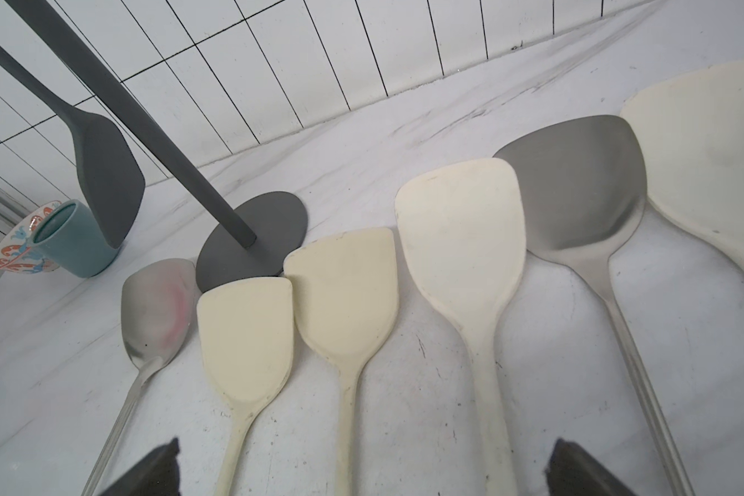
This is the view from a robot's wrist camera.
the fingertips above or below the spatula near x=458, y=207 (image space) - Below
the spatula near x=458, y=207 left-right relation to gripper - Right
